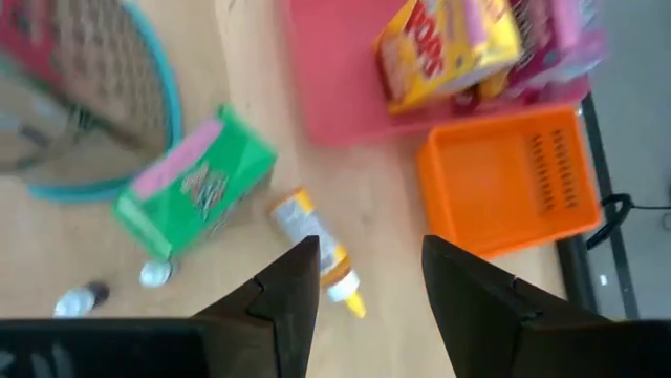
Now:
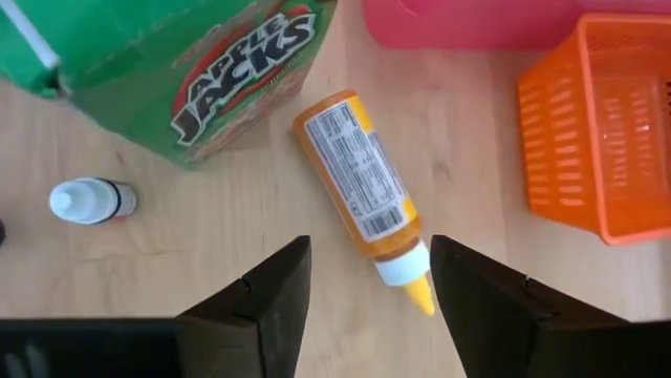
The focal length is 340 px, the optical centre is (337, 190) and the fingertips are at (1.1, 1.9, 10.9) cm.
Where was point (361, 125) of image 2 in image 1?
[304, 209]
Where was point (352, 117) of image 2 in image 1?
[298, 206]
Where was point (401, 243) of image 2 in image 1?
[337, 275]
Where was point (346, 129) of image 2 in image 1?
[295, 214]
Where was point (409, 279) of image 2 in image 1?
[346, 297]
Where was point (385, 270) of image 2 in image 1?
[330, 292]
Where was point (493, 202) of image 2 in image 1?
[406, 238]
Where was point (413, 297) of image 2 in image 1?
[351, 307]
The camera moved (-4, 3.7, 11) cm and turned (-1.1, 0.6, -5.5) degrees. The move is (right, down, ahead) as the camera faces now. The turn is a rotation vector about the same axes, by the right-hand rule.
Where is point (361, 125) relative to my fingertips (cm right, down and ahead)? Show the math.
Match in image 1: (304, 209)
Lens distortion: small
Corrected for the turn = (304, 209) rotated by (1.1, -0.6, 5.5) degrees = (299, 199)
Shift in y = 199 - 125 = 74 px
Pixels from centre = 199 - 190 = 9 px
Depth = (focal length * move down - pixels from centre * move ahead) / shift = (340 * 3.7 - 9 * 11) / 74 = (1258 - 99) / 74 = 1159 / 74 = 15.7 cm
Right of the camera = (x - centre x) * depth / focal length = (361 - 337) * 15.7 / 340 = 1.1 cm
Down from the camera = (y - centre y) * depth / focal length = (125 - 190) * 15.7 / 340 = -3.0 cm
From the fingertips = (right, down, depth) - fingertips = (1.1, -3.0, 15.7) - (1.1, 1.9, 10.9) = (0.0, -4.9, 4.8) cm
If I closed now, would that point be between the fingertips? no
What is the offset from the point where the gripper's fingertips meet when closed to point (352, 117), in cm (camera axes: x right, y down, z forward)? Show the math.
Match in image 1: (298, 206)
Lens distortion: small
Corrected for the turn = (298, 206) rotated by (1.1, -0.6, 5.5) degrees = (293, 196)
Shift in y = 196 - 117 = 79 px
Pixels from centre = 196 - 190 = 6 px
Depth = (focal length * move down - pixels from centre * move ahead) / shift = (340 * 3.7 - 6 * 11) / 79 = (1258 - 66) / 79 = 1192 / 79 = 15.1 cm
Right of the camera = (x - centre x) * depth / focal length = (352 - 337) * 15.1 / 340 = 0.7 cm
Down from the camera = (y - centre y) * depth / focal length = (117 - 190) * 15.1 / 340 = -3.2 cm
From the fingertips = (right, down, depth) - fingertips = (0.7, -3.2, 15.1) - (1.1, 1.9, 10.9) = (-0.4, -5.1, 4.2) cm
If I closed now, would that point be between the fingertips? no
